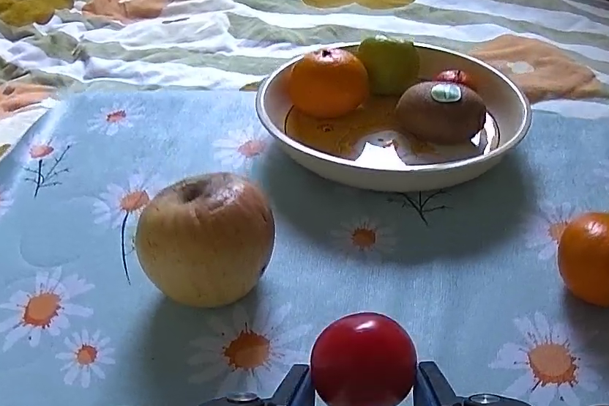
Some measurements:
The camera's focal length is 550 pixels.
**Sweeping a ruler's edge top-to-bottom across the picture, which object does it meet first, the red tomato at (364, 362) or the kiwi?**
the kiwi

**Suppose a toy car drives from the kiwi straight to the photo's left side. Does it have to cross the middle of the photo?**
yes

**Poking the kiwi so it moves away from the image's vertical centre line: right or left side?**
left

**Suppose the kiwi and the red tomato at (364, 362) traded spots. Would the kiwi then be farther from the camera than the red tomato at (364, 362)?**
no

